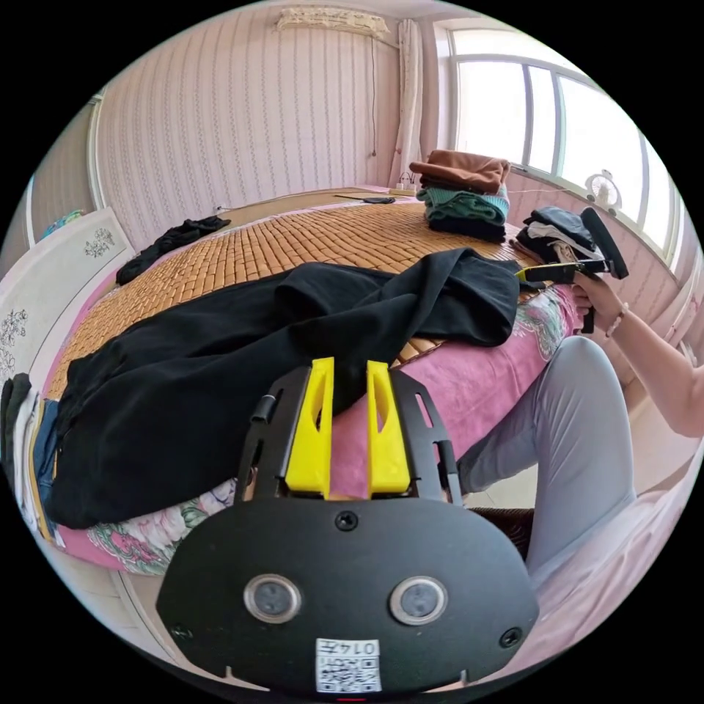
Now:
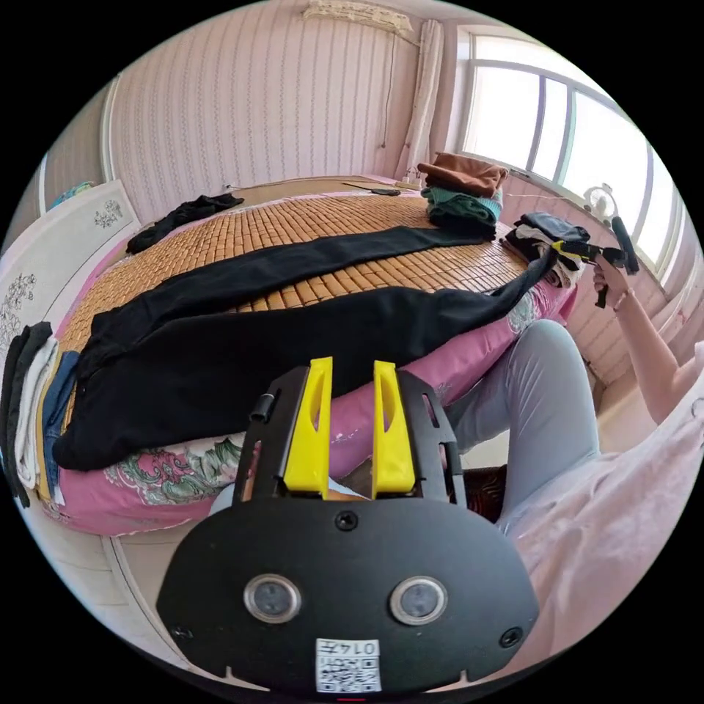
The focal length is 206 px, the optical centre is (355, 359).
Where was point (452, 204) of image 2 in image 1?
[454, 204]
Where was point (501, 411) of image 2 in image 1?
[528, 449]
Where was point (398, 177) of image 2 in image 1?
[392, 185]
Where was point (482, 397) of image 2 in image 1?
[505, 433]
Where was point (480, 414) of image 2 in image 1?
[503, 452]
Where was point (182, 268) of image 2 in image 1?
[153, 305]
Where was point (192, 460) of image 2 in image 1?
[157, 551]
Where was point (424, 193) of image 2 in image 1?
[420, 196]
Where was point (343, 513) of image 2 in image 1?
on the gripper
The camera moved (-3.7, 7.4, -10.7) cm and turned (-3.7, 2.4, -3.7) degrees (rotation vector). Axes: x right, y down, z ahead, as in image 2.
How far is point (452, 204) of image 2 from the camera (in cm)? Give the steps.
In image 1: (454, 204)
Lens distortion: too large to triangulate
Depth ~ 65.4 cm
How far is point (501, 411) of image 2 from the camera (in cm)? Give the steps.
In image 1: (528, 449)
Lens distortion: too large to triangulate
Depth ~ 52.6 cm
